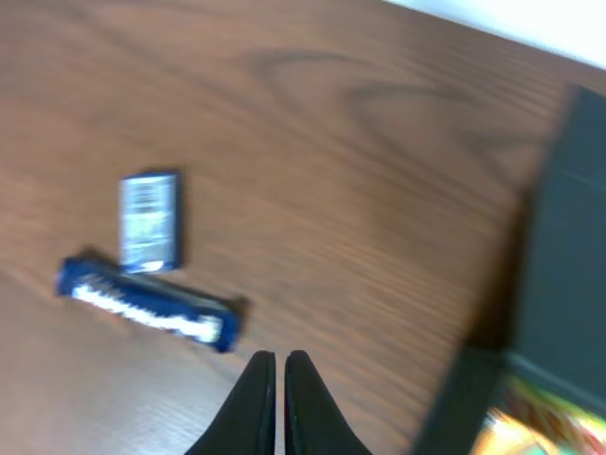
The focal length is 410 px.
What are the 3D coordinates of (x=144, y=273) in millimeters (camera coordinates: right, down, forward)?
(-128, 37, 322)

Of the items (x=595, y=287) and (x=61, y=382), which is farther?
(x=61, y=382)

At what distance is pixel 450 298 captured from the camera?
324mm

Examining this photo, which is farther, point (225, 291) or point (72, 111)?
point (72, 111)

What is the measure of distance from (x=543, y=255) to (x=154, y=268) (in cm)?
27.7

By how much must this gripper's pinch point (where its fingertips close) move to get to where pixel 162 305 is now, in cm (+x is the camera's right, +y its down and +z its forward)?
(-9.7, 2.3, 20.1)

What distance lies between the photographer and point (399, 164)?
344 millimetres

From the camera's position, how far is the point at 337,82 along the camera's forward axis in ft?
1.173

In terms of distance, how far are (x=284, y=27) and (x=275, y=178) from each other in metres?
0.142

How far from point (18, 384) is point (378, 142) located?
1.150 ft

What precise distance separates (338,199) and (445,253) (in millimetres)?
94

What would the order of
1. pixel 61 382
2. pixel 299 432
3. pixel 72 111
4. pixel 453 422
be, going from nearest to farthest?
pixel 299 432 → pixel 453 422 → pixel 61 382 → pixel 72 111

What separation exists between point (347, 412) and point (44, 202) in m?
0.301

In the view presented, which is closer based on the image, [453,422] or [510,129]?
[453,422]

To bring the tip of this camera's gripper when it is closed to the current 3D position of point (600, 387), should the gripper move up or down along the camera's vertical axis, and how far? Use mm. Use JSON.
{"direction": "down", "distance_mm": 56}

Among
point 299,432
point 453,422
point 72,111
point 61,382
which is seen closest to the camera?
point 299,432

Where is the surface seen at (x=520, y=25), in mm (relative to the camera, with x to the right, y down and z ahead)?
(191, -178, 372)

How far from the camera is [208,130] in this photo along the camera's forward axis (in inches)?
13.71

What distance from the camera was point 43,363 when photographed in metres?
0.311

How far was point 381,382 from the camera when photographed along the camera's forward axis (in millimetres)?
312

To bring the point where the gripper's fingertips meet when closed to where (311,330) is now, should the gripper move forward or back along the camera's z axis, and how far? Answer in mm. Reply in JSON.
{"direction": "forward", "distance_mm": 223}

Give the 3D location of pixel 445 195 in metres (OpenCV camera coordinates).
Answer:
(0.114, -0.026, 0.340)

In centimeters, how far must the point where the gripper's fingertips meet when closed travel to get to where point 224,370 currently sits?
23.6

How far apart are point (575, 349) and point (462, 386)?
0.251ft

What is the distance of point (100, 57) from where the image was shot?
361 mm

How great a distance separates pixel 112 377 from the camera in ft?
1.016

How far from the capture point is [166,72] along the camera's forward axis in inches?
14.11
